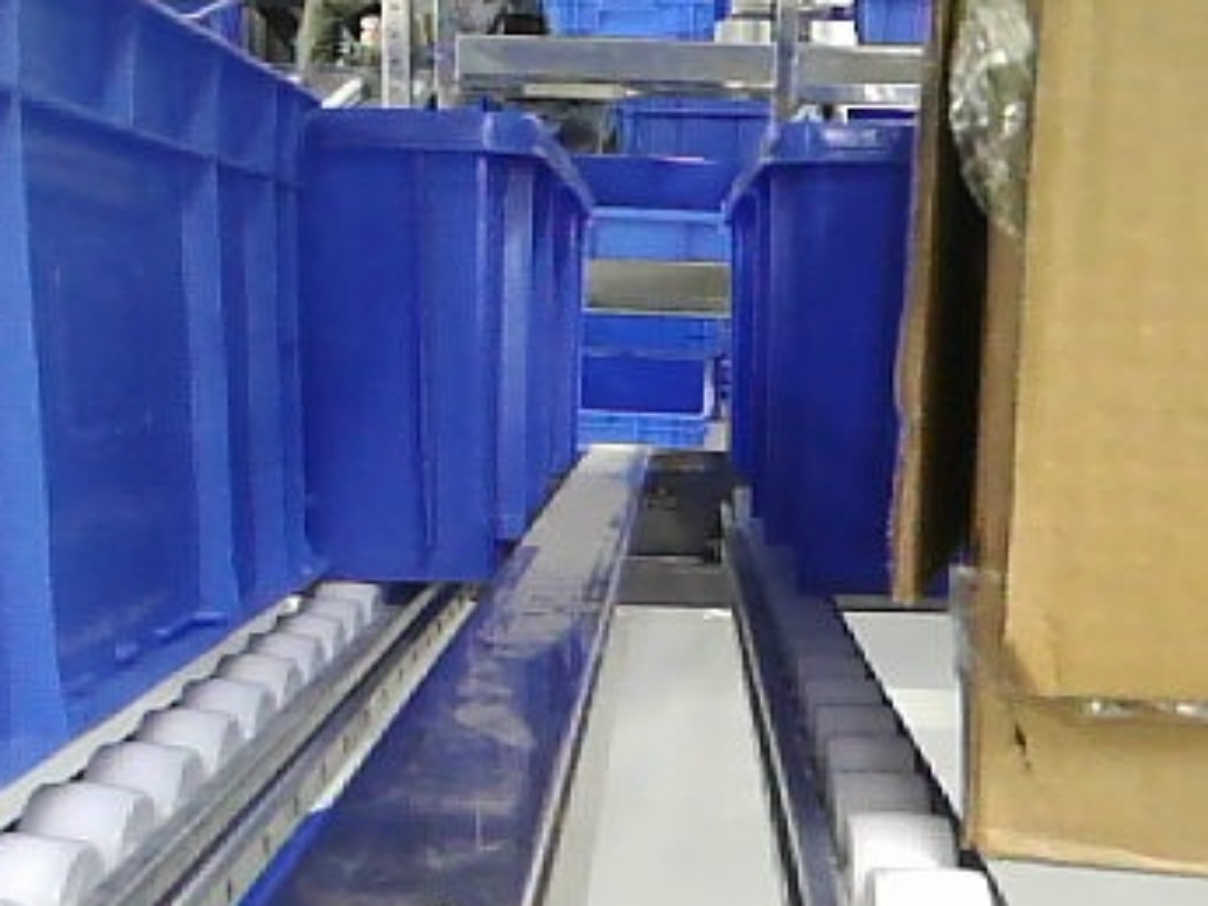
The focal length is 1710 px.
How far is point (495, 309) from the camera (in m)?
0.63
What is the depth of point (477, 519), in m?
0.65
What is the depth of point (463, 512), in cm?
64.4
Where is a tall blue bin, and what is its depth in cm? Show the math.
Position in the image: (442, 215)
Opposite edges: (444, 113), (444, 578)
Size in pixels = 578 − 113 = 465 px
Real size ≈ 16.8 cm
Distance from the camera = focal length × real size / size in pixels = 1710 × 16.8 / 465 = 61.8 cm
